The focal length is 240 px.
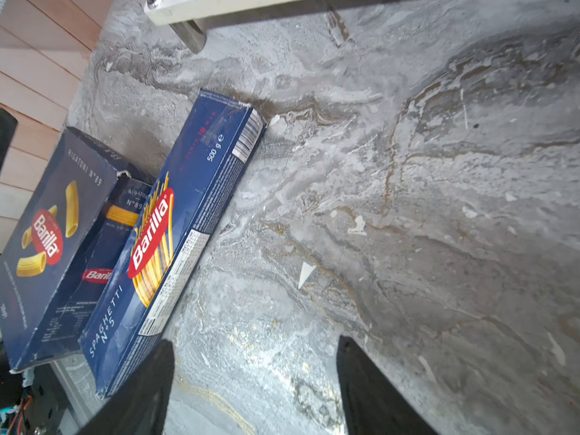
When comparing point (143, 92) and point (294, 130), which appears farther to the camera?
point (143, 92)

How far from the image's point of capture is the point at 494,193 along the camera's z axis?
0.519ft

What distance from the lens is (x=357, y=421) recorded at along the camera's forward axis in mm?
86

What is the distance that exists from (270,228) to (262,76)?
5.79 inches

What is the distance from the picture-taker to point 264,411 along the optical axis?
173 millimetres

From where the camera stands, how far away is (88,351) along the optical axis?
0.200 m

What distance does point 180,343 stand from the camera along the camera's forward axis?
20.9cm

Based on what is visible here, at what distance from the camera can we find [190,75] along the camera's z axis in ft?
0.938

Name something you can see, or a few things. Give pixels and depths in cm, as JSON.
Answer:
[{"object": "rigatoni box", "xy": [44, 241], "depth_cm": 20.9}]

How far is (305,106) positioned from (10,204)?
0.635 m

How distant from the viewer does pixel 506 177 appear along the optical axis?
15.8 cm

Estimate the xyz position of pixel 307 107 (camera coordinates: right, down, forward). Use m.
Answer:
(0.013, -0.090, 0.215)

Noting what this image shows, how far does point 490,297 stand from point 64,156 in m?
0.382

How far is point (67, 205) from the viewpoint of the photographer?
0.212 m

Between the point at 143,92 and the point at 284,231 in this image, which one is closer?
the point at 284,231

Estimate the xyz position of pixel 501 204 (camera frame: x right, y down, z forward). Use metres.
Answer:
(0.115, -0.007, 0.156)

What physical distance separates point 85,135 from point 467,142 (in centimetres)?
34.2

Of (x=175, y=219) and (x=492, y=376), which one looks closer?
(x=492, y=376)
